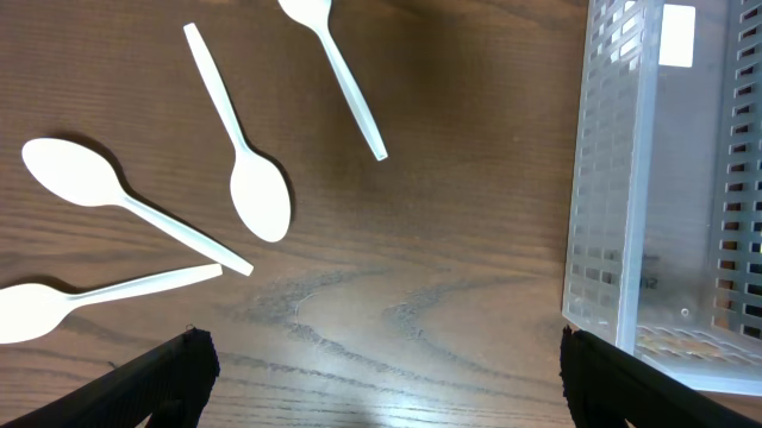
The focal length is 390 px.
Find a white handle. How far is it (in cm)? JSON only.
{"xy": [179, 231], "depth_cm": 27.4}
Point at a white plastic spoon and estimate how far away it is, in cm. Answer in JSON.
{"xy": [257, 183], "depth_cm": 27.5}
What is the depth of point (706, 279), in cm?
28.2
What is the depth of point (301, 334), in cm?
27.7
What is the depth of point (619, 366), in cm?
7.3
